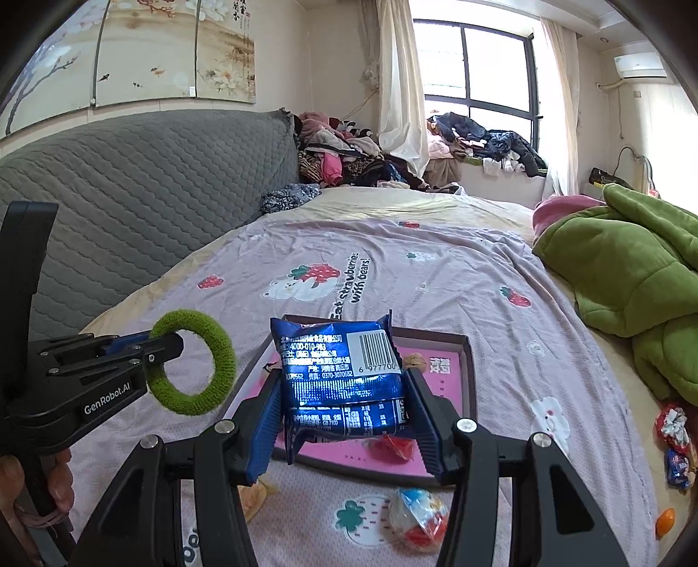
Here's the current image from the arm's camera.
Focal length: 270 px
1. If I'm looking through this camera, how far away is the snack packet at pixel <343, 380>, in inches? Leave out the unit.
4.2
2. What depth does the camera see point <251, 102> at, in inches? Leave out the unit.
51.5
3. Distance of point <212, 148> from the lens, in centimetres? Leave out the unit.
89.4
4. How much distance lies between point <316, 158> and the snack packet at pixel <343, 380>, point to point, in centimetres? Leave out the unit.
187.0
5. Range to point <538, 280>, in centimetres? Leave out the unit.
51.1
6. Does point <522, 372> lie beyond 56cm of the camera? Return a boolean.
false
